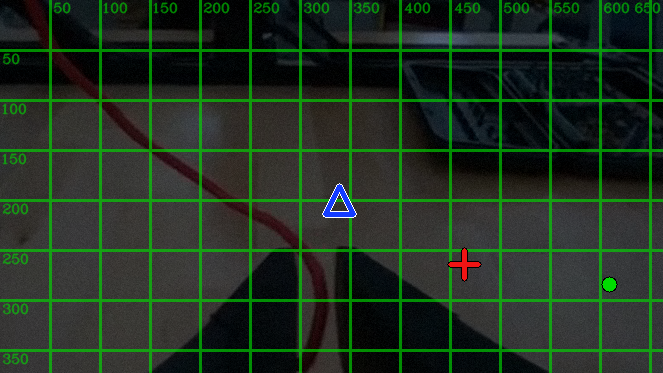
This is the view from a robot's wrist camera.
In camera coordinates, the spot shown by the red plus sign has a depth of 12.1 in.
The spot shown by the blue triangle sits 13.9 in from the camera.
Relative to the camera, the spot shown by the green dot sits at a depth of 11.9 in.
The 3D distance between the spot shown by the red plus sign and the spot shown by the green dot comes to 2.9 in.
